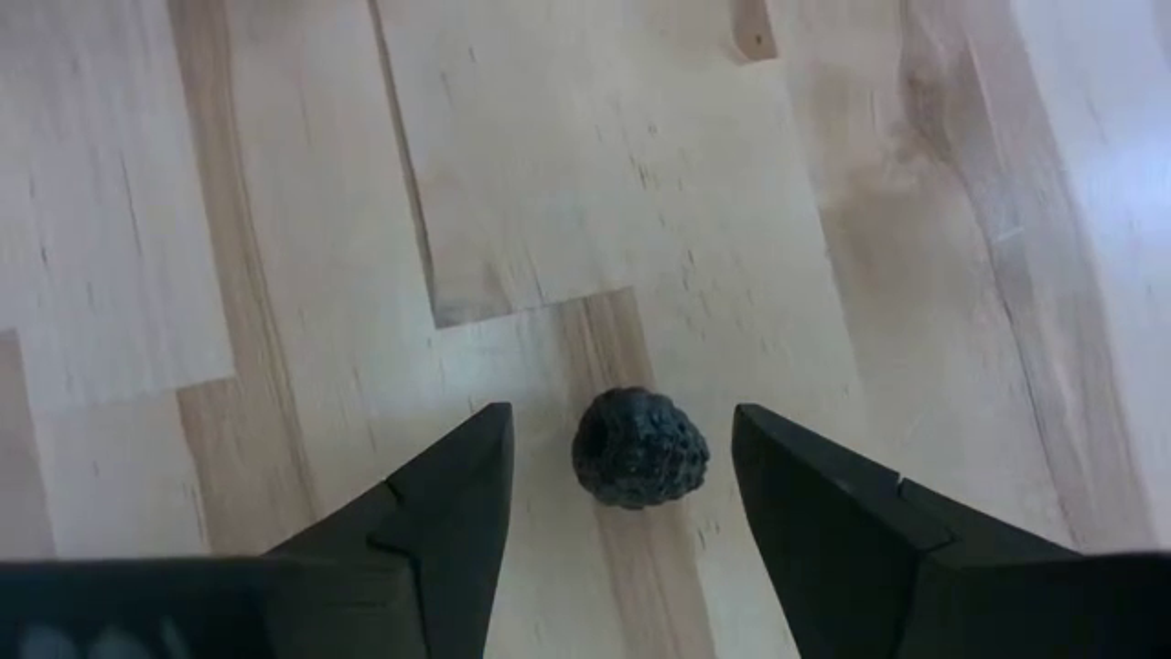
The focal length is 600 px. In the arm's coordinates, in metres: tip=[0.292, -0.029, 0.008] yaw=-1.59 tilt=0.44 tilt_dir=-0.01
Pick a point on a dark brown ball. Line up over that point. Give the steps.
Dark brown ball: at (641, 449)
Spot straight below the gripper: (640, 428)
Error right in the picture ≈ 0.000 m
Error up in the picture ≈ -0.004 m
Picture right, in the arm's axes = (cos(yaw), sin(yaw)) = (cos(-1.59), sin(-1.59)) = (-0.019, -1.000)
Picture up, in the arm's axes = (-sin(yaw), cos(yaw)) = (1.000, -0.019)
Move = error right × picture right + error up × picture up = 0.000 × (-0.019, -1.000) + (-0.004) × (1.000, -0.019) = (-0.004, 0.000) m
Target = tip + move = (0.292, -0.029) + (-0.004, 0.000) = (0.288, -0.029) m
Length of the move = √((-0.004)² + 0.000²) = 0.004 m
Lined up before moving (within 0.02 m)? 0.004 < 0.02, so yes
